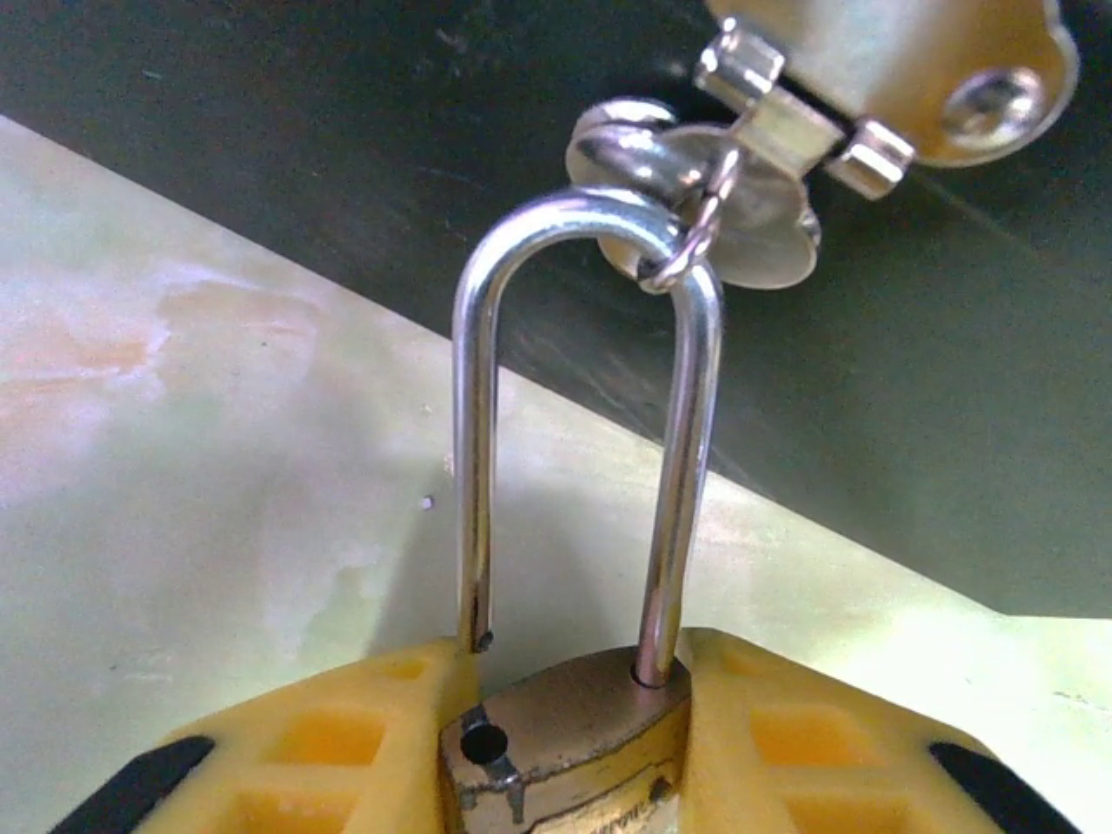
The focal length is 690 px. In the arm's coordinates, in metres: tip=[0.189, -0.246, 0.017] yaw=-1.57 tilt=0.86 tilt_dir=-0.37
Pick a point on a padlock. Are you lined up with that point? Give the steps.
Padlock: pixel (572, 732)
Where the gripper would land if it went straight down: (563, 629)
Gap right in the image ≈ -0.008 m
Gap up in the image ≈ -0.010 m
Image right, in the arm's axes = (cos(yaw), sin(yaw)) = (cos(-1.57), sin(-1.57)) = (0.001, -1.000)
Image up, in the arm's axes = (-sin(yaw), cos(yaw)) = (1.000, 0.001)
Move = gap right * image right + gap up * image up = -0.008 * (0.001, -1.000) + (-0.010) * (1.000, 0.001) = (-0.010, 0.008) m
New position = tip + move = (0.189, -0.246) + (-0.010, 0.008) = (0.179, -0.238) m
Length of the move = sqrt((-0.010)^2 + 0.008^2) = 0.013 m
Lined up (within 0.02 m)? 0.013 < 0.02, so yes
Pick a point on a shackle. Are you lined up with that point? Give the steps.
Shackle: pixel (690, 452)
Where the gripper would land if it went straight down: (563, 629)
Gap right in the image ≈ 0.000 m
Gap up in the image ≈ 0.019 m
Image right, in the arm's axes = (cos(yaw), sin(yaw)) = (cos(-1.57), sin(-1.57)) = (0.001, -1.000)
Image up, in the arm's axes = (-sin(yaw), cos(yaw)) = (1.000, 0.001)
Move = gap right * image right + gap up * image up = 0.000 * (0.001, -1.000) + 0.019 * (1.000, 0.001) = (0.019, 0.000) m
New position = tip + move = (0.189, -0.246) + (0.019, 0.000) = (0.208, -0.246) m
Length of the move = sqrt(0.019^2 + 0.000^2) = 0.019 m
Lined up (within 0.02 m)? 0.019 < 0.02, so yes
